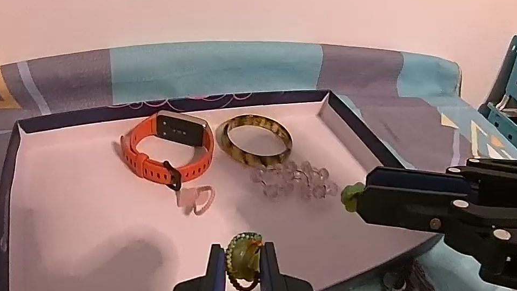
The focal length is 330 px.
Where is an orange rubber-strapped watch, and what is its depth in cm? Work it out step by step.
Location: (181, 129)
Opposite edges: (136, 174), (206, 122)
Size in the image = sqrt((206 - 136)^2 + (174 - 122)^2) = 87 px
Physical size: about 6.9 cm
Distance = focal length * physical size / size in the image = 330 * 6.9 / 87 = 26.2 cm
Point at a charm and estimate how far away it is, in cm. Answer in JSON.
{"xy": [244, 248], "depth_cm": 12.1}
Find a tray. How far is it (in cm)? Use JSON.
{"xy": [94, 245], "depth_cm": 19.2}
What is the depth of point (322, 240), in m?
0.23
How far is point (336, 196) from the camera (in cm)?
26.2
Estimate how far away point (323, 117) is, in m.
0.34
